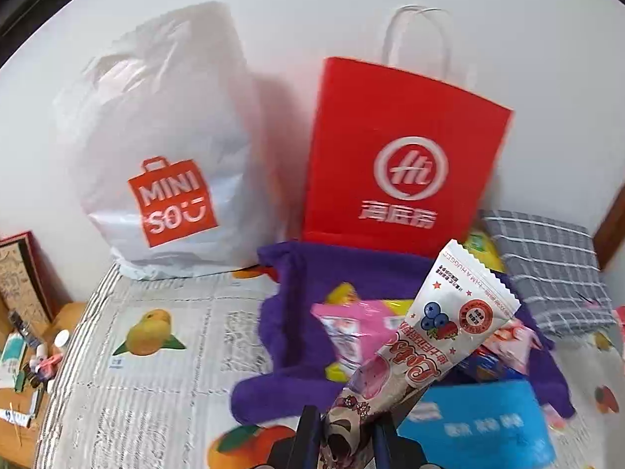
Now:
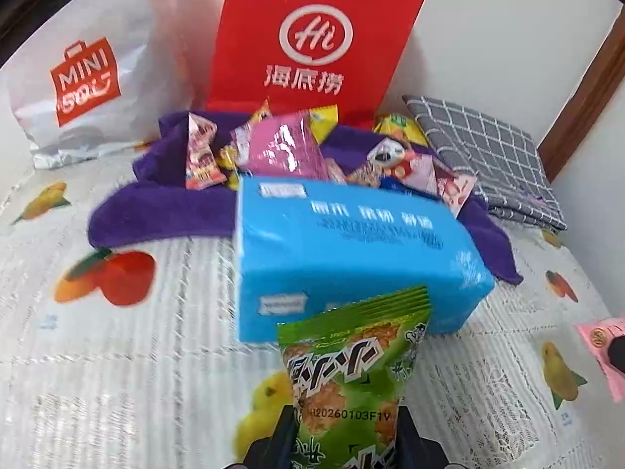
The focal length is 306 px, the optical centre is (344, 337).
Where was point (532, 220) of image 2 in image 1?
[587, 330]
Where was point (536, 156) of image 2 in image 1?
[591, 251]
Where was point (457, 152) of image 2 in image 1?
[528, 277]
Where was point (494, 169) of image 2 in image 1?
[557, 282]
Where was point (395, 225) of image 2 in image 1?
[497, 432]
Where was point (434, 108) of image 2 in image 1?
[507, 222]
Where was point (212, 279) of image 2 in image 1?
hidden
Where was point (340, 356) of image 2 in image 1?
out of view
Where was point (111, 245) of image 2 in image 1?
[256, 420]
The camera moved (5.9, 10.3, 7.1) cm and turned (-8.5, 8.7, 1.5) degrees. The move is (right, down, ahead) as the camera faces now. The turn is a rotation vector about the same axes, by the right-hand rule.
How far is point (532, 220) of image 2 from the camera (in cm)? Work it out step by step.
Same point in image 1: (587, 330)
Lens distortion: too large to triangulate
Depth by eye ~ 41.4 cm
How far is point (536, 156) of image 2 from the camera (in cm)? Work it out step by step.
Same point in image 1: (591, 251)
Lens distortion: too large to triangulate
Depth by eye ~ 47.1 cm
